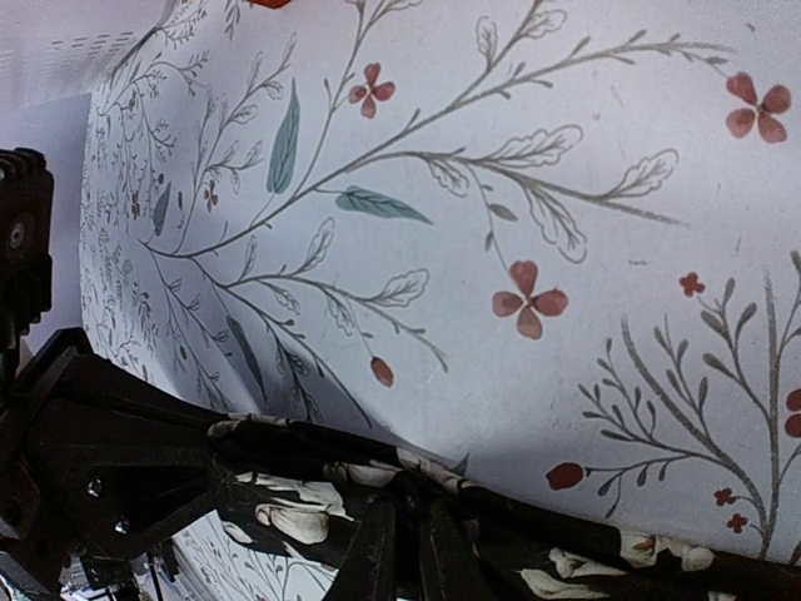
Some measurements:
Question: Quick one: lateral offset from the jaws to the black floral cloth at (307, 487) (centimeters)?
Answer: left: 2.6 centimeters

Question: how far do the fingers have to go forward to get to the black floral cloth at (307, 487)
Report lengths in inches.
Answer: approx. 0.3 inches

